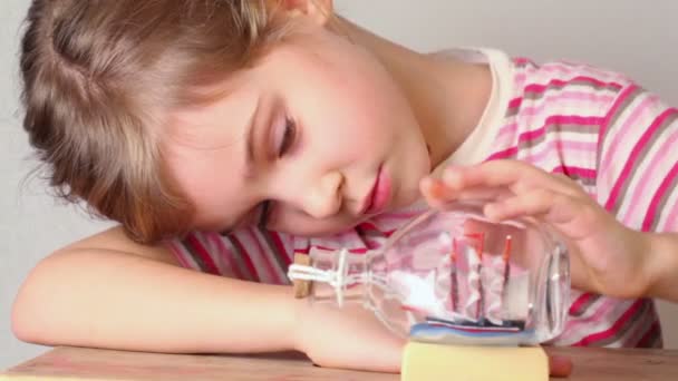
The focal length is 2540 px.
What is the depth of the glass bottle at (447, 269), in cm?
126.0
